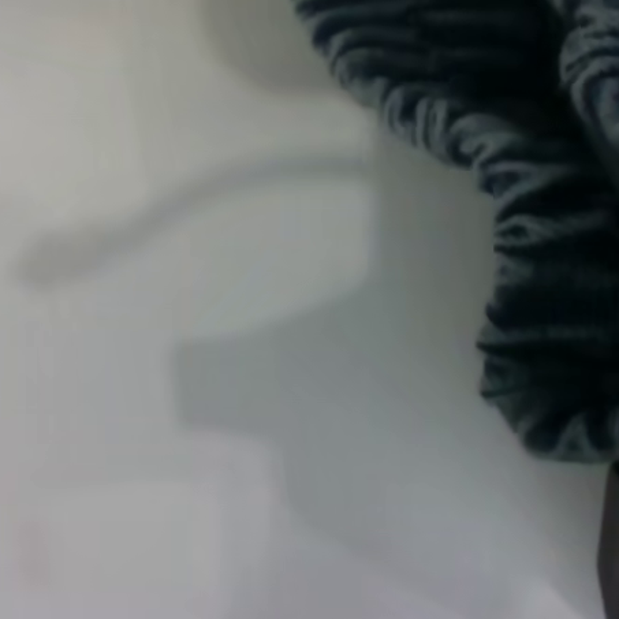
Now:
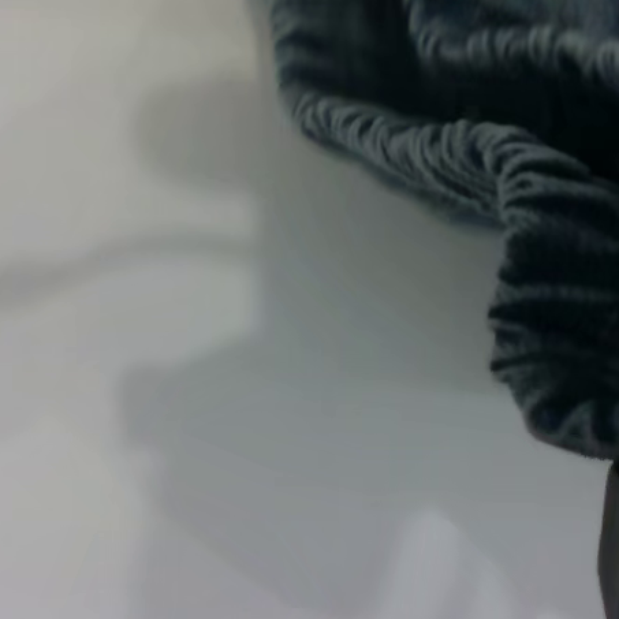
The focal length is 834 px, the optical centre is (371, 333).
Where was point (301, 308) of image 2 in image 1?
[401, 282]
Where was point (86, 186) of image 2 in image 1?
[105, 136]
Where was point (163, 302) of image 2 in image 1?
[218, 286]
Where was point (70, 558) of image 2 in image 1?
[128, 615]
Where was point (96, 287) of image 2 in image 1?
[130, 272]
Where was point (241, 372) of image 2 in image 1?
[326, 372]
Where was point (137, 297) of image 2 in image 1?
[184, 281]
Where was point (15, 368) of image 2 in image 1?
[37, 383]
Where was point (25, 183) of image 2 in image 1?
[25, 138]
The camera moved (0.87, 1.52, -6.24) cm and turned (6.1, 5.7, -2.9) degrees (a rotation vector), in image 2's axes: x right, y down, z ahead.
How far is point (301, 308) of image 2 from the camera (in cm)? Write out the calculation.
Match in image 1: (401, 282)
Lens distortion: small
Without the rotation = (401, 282) rotated by (-6.1, -5.7, 2.9) degrees = (318, 370)
Shift in y = 370 − 308 = 62 px
Pixels from centre = 370 − 333 = 37 px
Depth = (focal length × move down − pixels from centre × move ahead) ÷ shift = (834 × 1.52 − 37 × (-6.24)) ÷ 62 = (1267.68 − (-230.88)) ÷ 62 = 1498.56 ÷ 62 = 24.2 cm
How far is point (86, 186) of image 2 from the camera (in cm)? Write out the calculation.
Match in image 1: (105, 136)
Lens distortion: small
Without the rotation = (105, 136) rotated by (-6.1, -5.7, 2.9) degrees = (25, 207)
Shift in x = 25 − 86 = -61 px
Pixels from centre = 25 − 371 = -346 px
Depth = (focal length × move right − pixels from centre × move ahead) ÷ shift = (834 × 0.87 − (-346) × (-6.24)) ÷ (-61) = (725.58 − 2159.04) ÷ (-61) = -1433.46 ÷ (-61) = 23.5 cm
